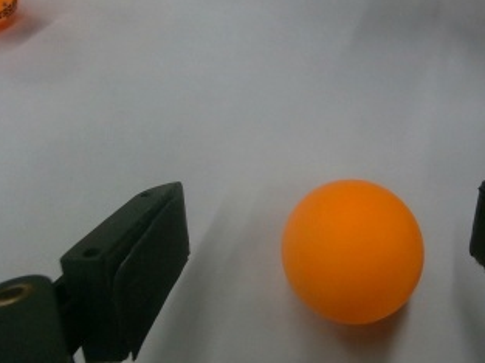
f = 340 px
Q1. Is the orange ping-pong ball seen at column 352, row 250 more than 1.8 centimetres wide, edge to edge?
A1. Yes.

